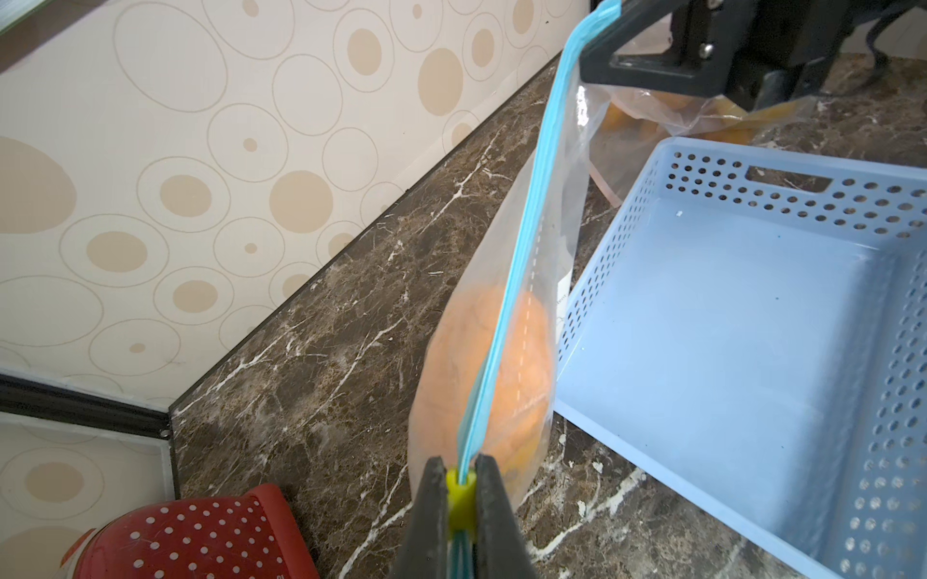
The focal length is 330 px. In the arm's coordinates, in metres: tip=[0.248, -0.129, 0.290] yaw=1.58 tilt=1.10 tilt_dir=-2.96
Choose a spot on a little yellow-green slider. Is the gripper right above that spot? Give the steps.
Little yellow-green slider: at (458, 500)
Going straight down, the gripper lands at: (460, 471)
Gap right in the image ~ 0.004 m
Gap up in the image ~ -0.007 m
Image right, in the arm's axes = (cos(yaw), sin(yaw)) = (cos(1.58), sin(1.58)) = (-0.009, 1.000)
Image up, in the arm's axes = (-sin(yaw), cos(yaw)) = (-1.000, -0.009)
Move = gap right * image right + gap up * image up = 0.004 * (-0.009, 1.000) + (-0.007) * (-1.000, -0.009) = (0.007, 0.004) m
Target = tip + move = (0.248, -0.129) + (0.007, 0.004) = (0.255, -0.125) m
Distance to move = sqrt(0.007**2 + 0.004**2) = 0.008 m
Lined up (within 0.02 m)? 0.008 < 0.02, so yes
